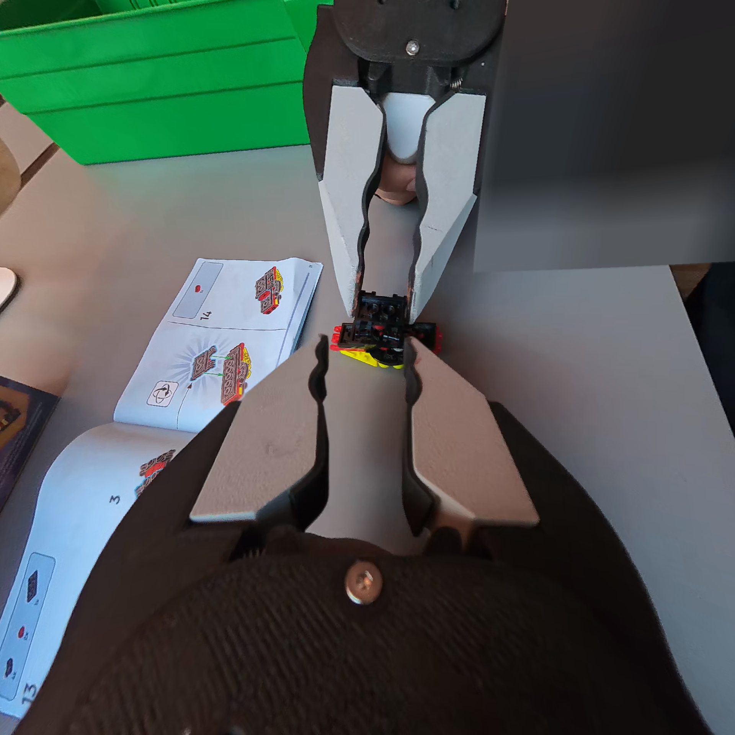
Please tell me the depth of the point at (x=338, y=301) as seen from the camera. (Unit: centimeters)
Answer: The depth is 21.3 centimeters.
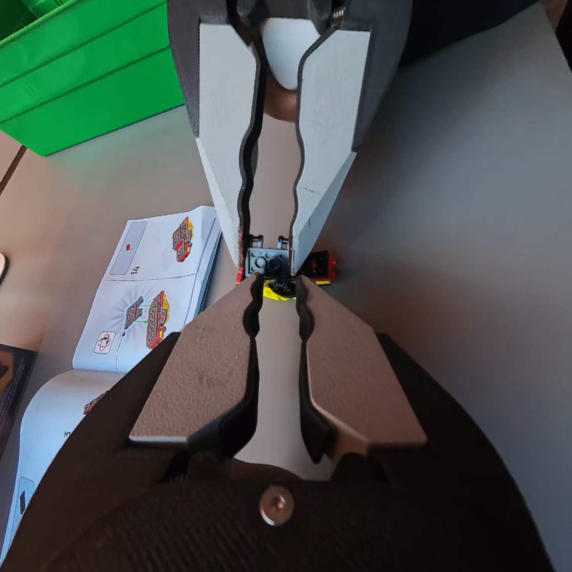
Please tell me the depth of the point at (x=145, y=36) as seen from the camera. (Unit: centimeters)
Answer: The depth is 26.4 centimeters.
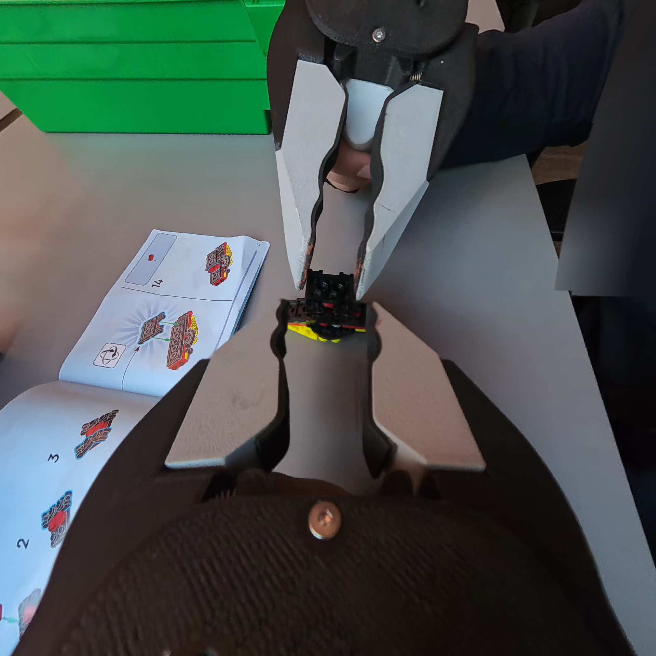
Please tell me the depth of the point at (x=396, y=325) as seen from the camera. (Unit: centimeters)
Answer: The depth is 11.0 centimeters.
